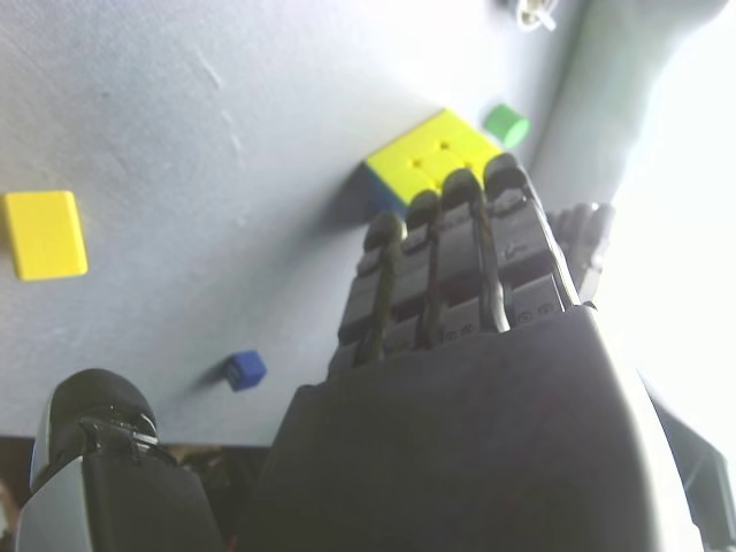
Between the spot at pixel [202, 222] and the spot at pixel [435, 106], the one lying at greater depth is the spot at pixel [435, 106].
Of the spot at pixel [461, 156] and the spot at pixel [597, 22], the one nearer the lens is the spot at pixel [461, 156].
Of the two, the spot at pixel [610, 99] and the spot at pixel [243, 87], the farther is the spot at pixel [610, 99].
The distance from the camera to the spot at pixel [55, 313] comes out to 239 mm.
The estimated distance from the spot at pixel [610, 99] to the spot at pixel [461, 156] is 217 mm.
